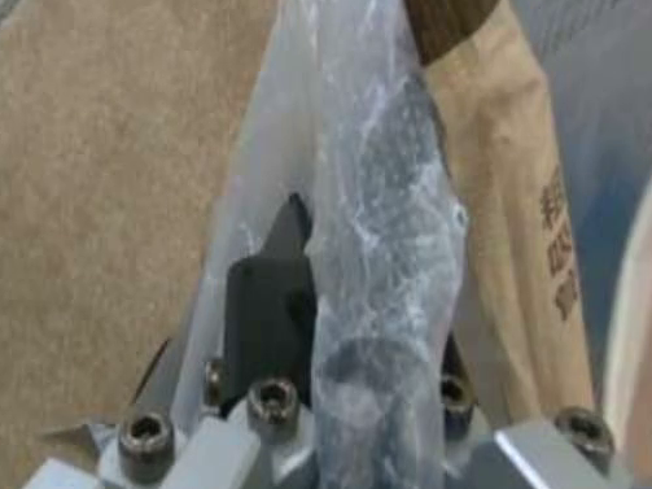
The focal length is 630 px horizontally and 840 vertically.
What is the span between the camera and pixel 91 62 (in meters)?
0.566

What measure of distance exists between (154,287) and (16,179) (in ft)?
0.438

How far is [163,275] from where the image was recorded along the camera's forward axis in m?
0.494

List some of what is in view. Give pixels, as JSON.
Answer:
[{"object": "long brown paper sleeve", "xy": [508, 157]}]

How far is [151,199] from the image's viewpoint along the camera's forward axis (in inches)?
20.49

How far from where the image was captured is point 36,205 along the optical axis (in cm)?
48.4

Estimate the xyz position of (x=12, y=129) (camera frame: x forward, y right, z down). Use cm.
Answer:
(50.7, -26.6, -7.4)

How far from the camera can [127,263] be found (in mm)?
486

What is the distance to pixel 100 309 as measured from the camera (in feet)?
1.518

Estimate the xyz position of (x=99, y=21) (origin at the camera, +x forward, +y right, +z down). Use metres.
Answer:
(0.590, -0.220, -0.162)

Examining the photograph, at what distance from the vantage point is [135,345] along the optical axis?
460mm

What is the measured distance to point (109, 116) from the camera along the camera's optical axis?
21.45 inches
